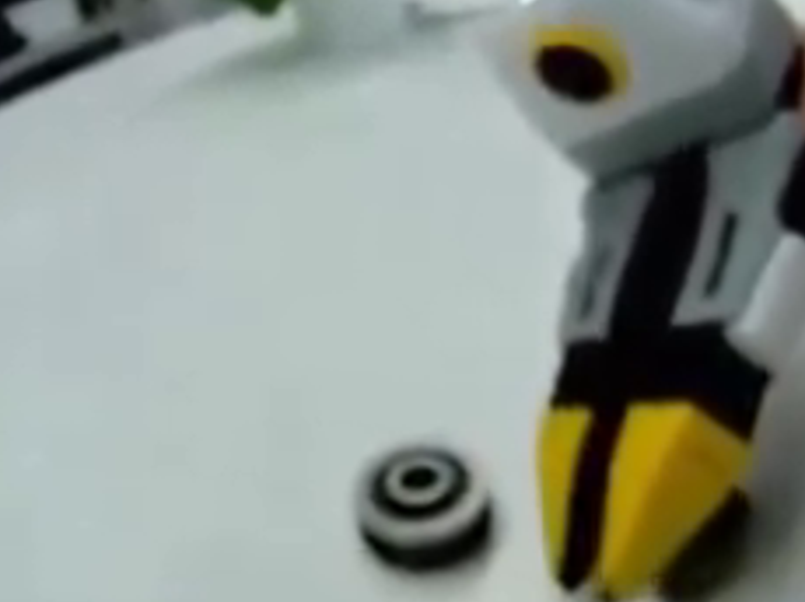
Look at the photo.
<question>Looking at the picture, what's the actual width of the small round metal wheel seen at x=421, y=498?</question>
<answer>~40 millimeters.</answer>
